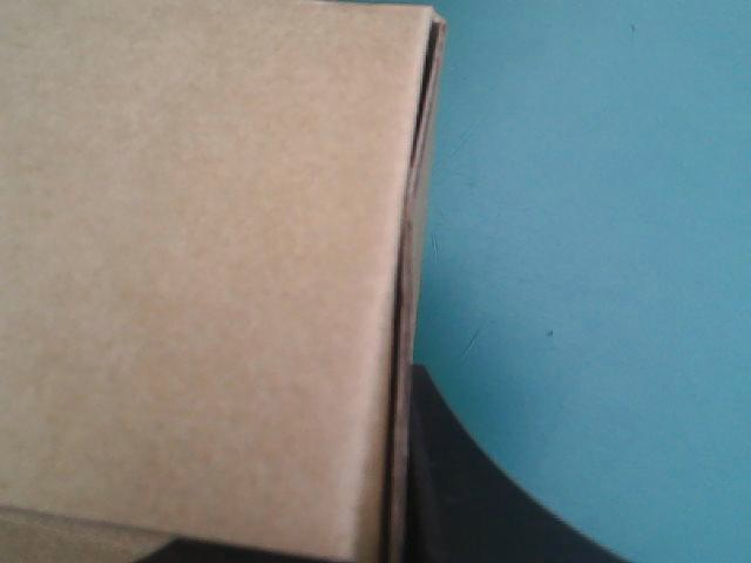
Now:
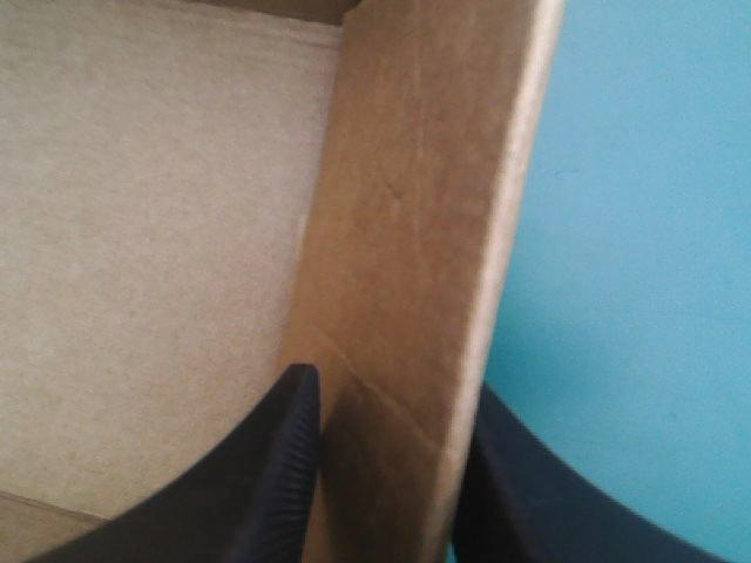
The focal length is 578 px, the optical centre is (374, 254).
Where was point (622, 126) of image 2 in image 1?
[607, 108]
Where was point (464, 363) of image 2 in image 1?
moved
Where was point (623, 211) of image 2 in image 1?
[604, 155]
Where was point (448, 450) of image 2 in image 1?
moved
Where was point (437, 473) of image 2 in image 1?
moved
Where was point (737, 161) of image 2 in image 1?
[672, 132]
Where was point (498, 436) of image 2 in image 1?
on the gripper
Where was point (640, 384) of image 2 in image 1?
[606, 253]
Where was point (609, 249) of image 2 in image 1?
[594, 175]
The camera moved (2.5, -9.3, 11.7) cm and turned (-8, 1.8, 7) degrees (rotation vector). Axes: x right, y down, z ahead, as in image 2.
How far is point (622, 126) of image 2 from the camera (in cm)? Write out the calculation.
Same point in image 1: (607, 108)
Lens distortion: small
Corrected for the turn = (607, 108) rotated by (8, -1.8, -7) degrees = (572, -7)
Parallax in y = -7 - 126 = -133 px
Pixels from centre = -7 - 254 = -261 px
Depth = (focal length * move down - pixels from centre * move ahead) / parallax = (578 * (-9.3) - (-261) * 11.7) / (-133) = (-5375.4 - (-3053.7)) / (-133) = -2321.7 / (-133) = 17.5 cm
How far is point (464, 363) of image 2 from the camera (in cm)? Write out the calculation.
Same point in image 1: it moved, so can't triangulate
Depth by eye ≈ 8.5 cm
